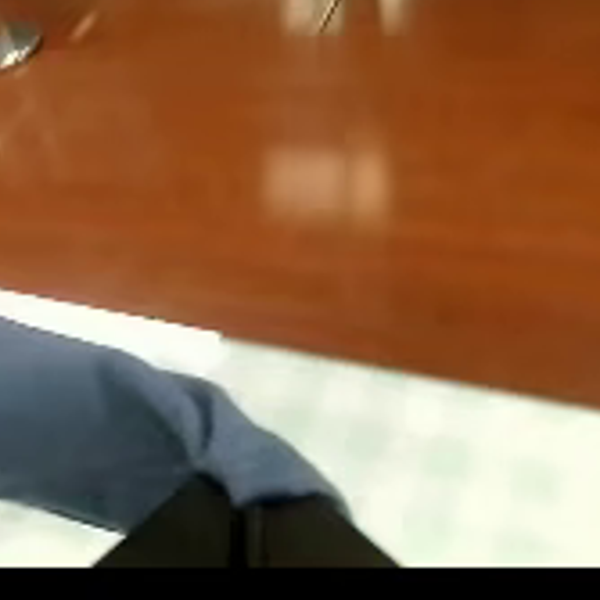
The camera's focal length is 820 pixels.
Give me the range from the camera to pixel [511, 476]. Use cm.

72.6

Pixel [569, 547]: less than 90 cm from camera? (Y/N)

Y

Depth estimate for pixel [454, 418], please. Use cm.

76.6

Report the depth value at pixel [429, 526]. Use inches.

28.0

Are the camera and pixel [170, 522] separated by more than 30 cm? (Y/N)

N

